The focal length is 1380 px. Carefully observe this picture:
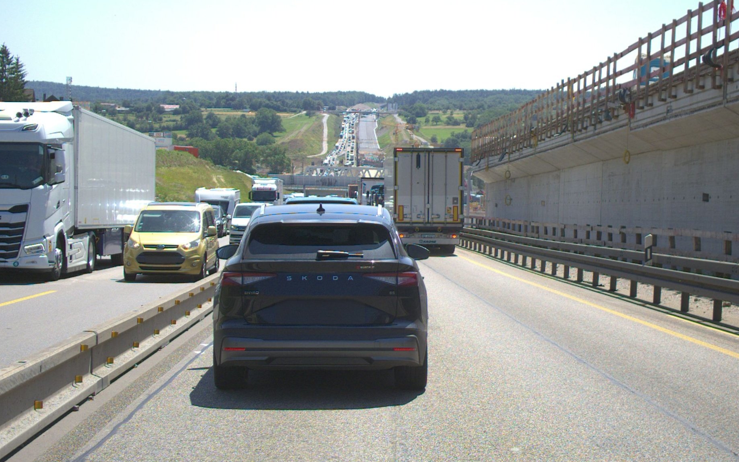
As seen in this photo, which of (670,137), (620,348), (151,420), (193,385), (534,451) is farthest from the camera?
(670,137)

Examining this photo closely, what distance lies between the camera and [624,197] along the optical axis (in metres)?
47.8

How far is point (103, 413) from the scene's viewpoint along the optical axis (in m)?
10.3

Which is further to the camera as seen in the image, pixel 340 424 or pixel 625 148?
pixel 625 148

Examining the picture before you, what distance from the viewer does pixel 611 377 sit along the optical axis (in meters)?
13.1

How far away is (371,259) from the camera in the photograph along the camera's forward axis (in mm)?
10691

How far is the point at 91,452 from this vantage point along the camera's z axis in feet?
28.7

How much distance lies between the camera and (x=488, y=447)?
9103 millimetres

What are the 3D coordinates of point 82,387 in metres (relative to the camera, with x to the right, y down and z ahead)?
(-2.27, 1.23, 10.85)

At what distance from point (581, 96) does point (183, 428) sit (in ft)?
137

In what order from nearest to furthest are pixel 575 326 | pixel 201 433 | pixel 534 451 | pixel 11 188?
pixel 534 451, pixel 201 433, pixel 575 326, pixel 11 188

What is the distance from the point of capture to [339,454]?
8681 millimetres

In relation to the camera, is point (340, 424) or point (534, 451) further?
point (340, 424)

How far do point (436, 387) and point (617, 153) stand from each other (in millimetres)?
37823

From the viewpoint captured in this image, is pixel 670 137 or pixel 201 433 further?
pixel 670 137

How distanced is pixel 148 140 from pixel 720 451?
33706 mm

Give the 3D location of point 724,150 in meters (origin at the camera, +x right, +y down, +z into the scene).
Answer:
(8.89, -2.00, 34.45)

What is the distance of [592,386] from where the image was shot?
489 inches

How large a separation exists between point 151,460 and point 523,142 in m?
59.3

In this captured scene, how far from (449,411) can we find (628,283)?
1870 cm

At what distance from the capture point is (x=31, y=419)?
29.8ft

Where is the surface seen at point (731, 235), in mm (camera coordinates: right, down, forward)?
(7433, 87, 28270)

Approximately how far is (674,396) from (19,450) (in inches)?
225
